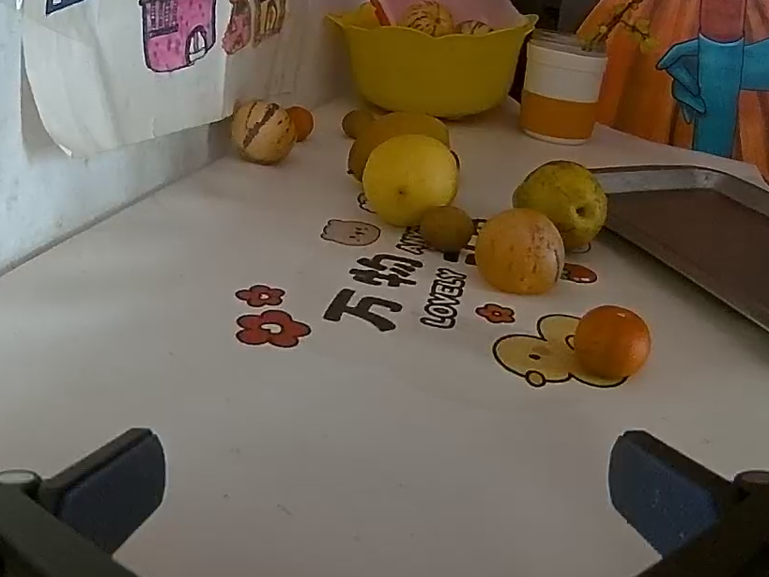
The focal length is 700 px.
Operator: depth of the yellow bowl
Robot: around 64.7 cm
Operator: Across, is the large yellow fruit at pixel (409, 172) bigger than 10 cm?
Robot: no
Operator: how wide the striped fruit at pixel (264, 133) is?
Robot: around 4.6 cm
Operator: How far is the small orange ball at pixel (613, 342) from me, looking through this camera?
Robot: around 27.2 cm
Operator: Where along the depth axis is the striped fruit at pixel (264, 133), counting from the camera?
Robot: around 48.2 cm
